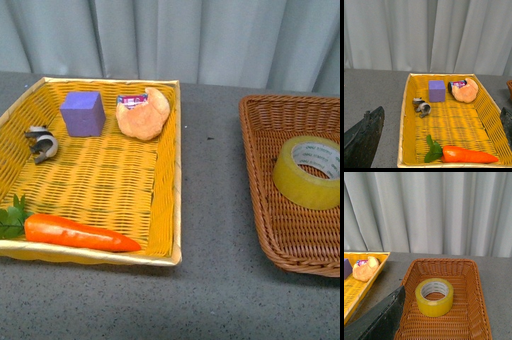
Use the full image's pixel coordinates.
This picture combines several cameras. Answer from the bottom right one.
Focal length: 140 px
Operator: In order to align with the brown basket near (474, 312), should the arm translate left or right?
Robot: right
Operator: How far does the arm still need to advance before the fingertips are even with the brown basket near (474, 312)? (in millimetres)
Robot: 174
